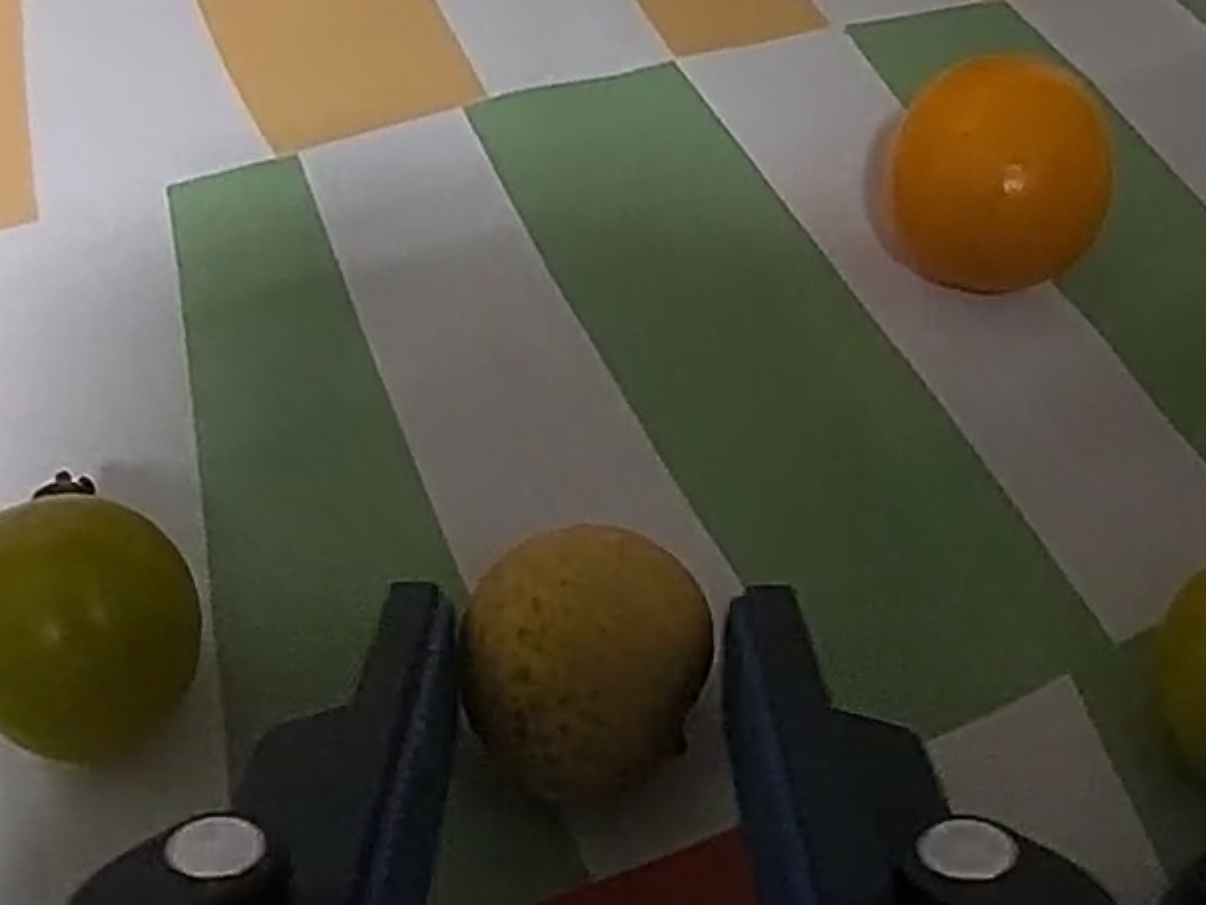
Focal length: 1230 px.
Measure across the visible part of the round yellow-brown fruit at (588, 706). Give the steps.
Actual size ≈ 2.8 cm
Endpoints: (588, 525), (588, 806)
Size in the image = 806 − 525 = 281 px
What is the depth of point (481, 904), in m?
0.114
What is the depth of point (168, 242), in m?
0.169
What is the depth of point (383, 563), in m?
0.139
